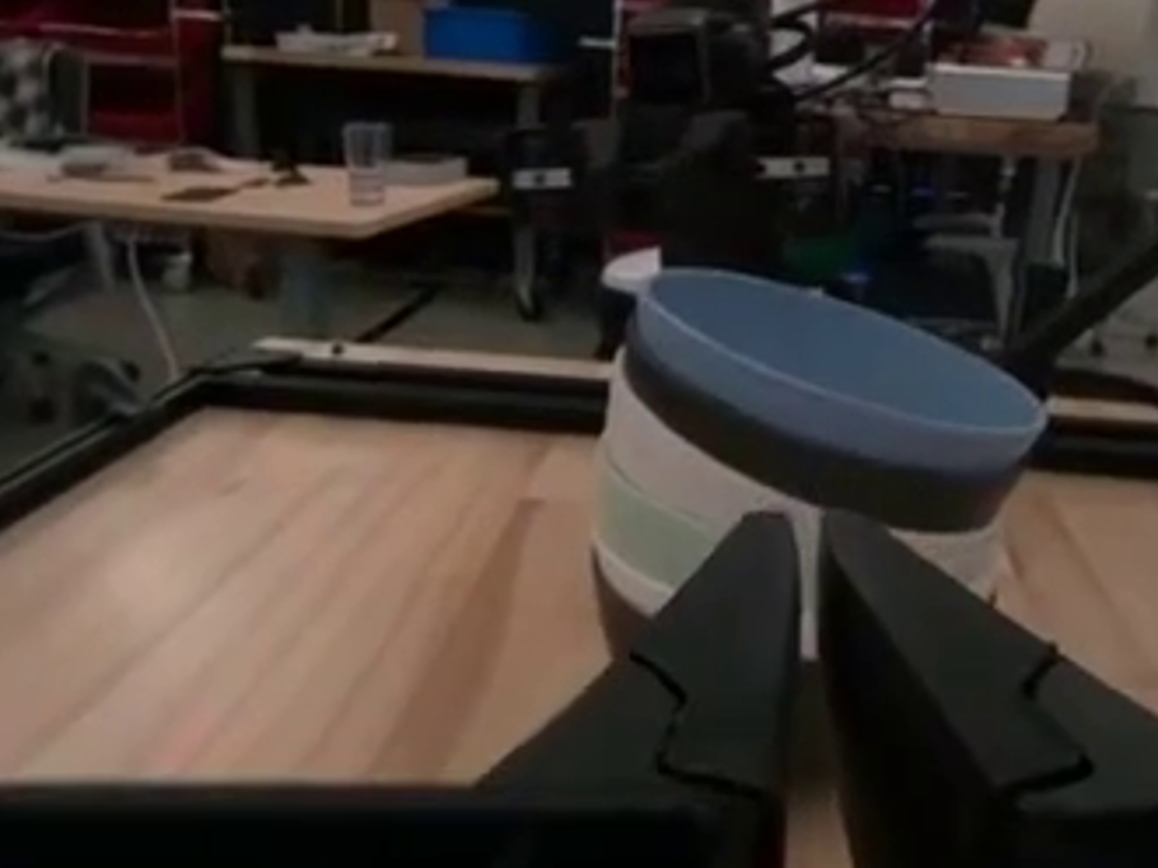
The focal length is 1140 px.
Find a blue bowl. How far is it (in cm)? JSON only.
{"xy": [834, 404], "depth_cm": 33.9}
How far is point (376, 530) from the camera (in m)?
0.613
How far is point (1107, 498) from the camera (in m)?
0.742
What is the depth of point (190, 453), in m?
0.705
